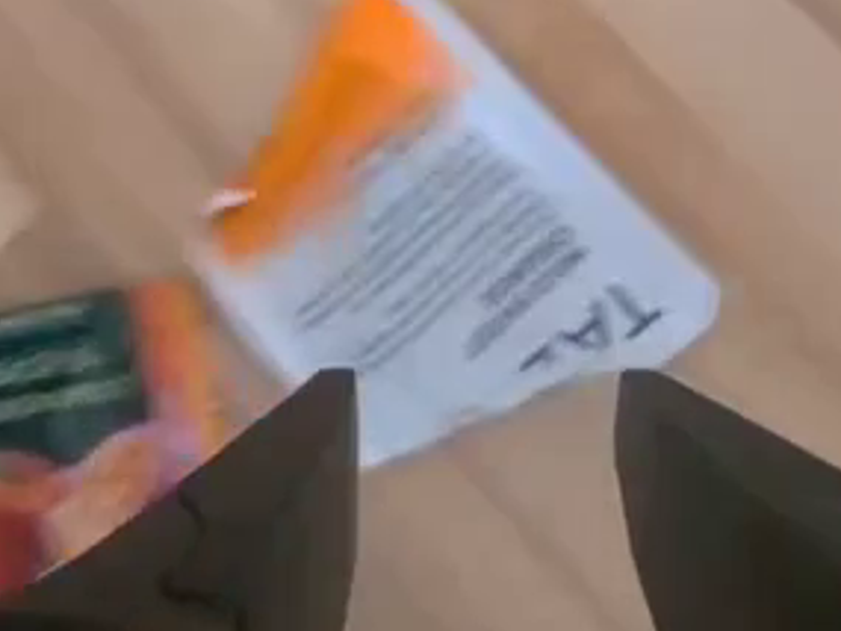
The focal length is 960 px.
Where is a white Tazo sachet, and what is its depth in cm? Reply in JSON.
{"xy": [429, 255], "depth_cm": 15.8}
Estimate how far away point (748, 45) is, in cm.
15.3
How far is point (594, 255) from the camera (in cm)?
15.7
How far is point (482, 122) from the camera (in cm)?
15.4
